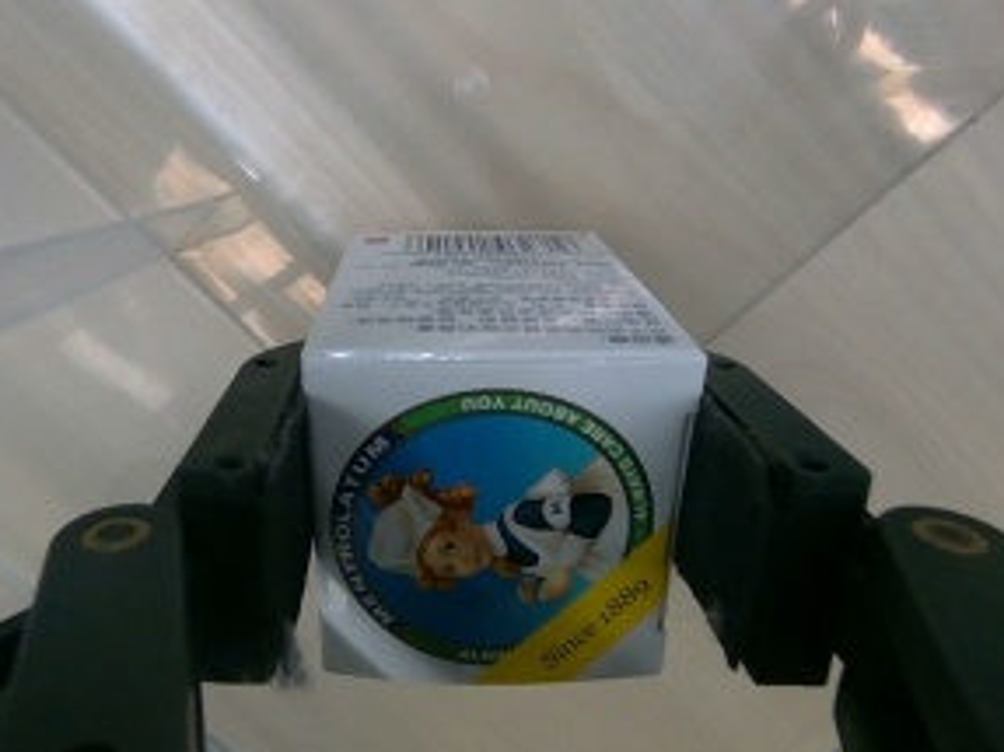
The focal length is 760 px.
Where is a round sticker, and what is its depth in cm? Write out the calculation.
Location: (491, 508)
Endpoints: (358, 604), (601, 421)
Apparent size = √((601 − 358)² + (604 − 421)²) = 304 px
True size ≈ 3.3 cm
Distance from the camera = focal length × true size ÷ apparent size = 760 × 3.3 ÷ 304 = 8.2 cm
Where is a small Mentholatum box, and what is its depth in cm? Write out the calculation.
Location: (508, 369)
Endpoints: (313, 456), (683, 456)
Apparent size = 683 − 313 = 370 px
True size ≈ 3.9 cm
Distance from the camera = focal length × true size ÷ apparent size = 760 × 3.9 ÷ 370 = 8.0 cm
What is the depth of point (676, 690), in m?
0.19
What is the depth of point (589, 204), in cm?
15.4
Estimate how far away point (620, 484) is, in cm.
7.9
